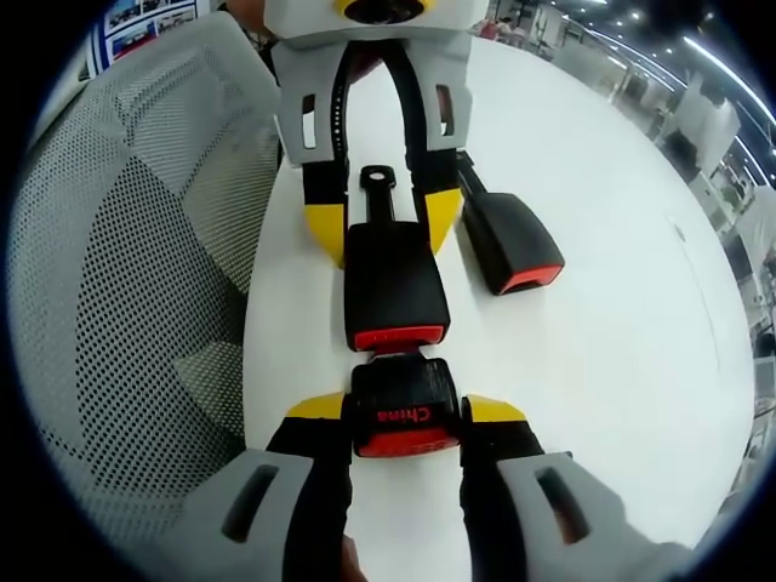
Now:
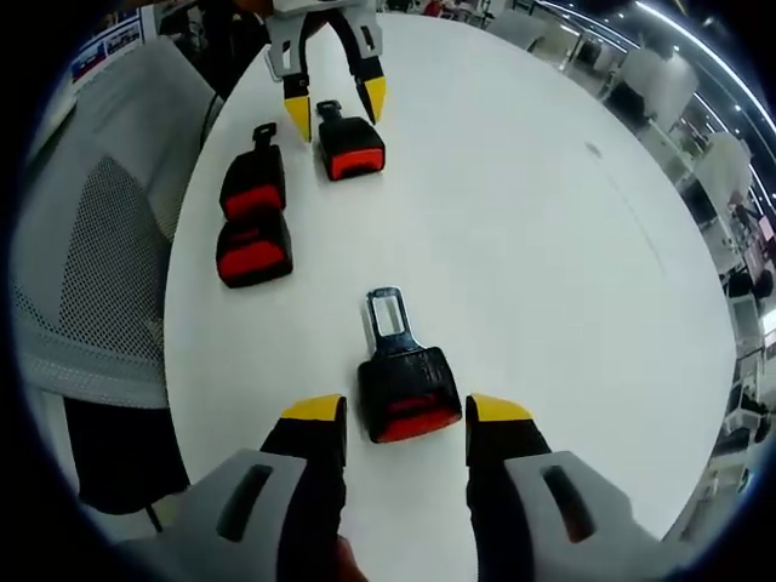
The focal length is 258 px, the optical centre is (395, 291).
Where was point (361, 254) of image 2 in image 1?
[533, 406]
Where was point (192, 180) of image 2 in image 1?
[269, 232]
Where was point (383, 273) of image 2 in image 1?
[550, 428]
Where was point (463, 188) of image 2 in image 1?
[607, 309]
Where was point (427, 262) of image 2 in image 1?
[583, 410]
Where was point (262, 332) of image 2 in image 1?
[421, 502]
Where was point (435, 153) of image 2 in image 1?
[580, 255]
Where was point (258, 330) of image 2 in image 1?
[416, 500]
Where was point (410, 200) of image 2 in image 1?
[571, 329]
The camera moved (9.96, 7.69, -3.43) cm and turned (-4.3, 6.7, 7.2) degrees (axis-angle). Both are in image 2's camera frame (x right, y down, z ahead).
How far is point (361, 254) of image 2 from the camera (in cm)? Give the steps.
In image 1: (533, 406)
Lens distortion: too large to triangulate
Estimated depth ≈ 17.9 cm
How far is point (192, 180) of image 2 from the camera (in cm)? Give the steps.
In image 1: (269, 232)
Lens distortion: too large to triangulate
Estimated depth ≈ 19.4 cm
